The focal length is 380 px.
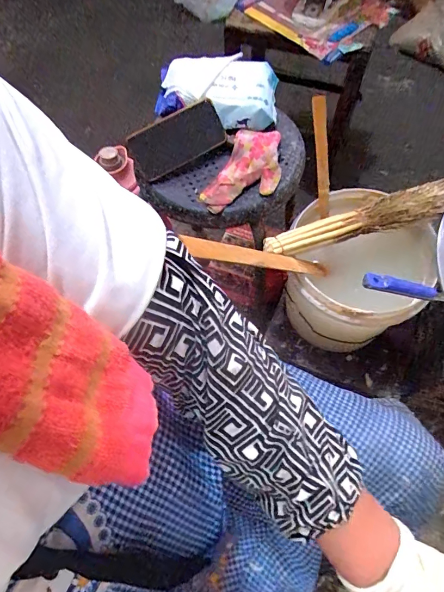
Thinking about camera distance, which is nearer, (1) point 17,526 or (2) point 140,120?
(1) point 17,526

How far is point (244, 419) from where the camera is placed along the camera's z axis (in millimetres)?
277

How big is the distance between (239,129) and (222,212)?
174 mm

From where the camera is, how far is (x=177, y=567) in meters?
0.346

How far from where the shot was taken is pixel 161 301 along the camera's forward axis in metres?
0.237

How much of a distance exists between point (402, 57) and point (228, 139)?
0.993 metres

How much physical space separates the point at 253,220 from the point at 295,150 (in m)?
0.151

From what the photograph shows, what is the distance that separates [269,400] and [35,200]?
19.7cm

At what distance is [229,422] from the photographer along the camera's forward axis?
27.9 cm

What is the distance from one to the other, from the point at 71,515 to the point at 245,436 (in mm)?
139

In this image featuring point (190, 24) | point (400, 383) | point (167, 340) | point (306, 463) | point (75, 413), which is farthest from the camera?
point (190, 24)

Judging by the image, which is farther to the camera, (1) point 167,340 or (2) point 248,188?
(2) point 248,188

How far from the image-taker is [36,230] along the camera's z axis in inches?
7.33

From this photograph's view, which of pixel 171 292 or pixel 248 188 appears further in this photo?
pixel 248 188

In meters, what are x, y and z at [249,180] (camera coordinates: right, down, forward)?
(0.046, -0.192, 0.632)

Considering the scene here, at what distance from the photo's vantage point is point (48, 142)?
0.646 ft

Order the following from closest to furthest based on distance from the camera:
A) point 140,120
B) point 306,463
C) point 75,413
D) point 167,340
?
point 75,413, point 167,340, point 306,463, point 140,120

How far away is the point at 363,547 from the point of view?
0.280 meters

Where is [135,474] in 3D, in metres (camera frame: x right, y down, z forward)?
(-0.044, 0.090, 0.192)

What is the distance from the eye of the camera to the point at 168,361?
25.8 cm

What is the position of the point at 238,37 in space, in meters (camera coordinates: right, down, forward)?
(0.043, -0.675, 0.994)

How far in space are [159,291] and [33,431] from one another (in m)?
0.107

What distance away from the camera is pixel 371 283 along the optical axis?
517 mm
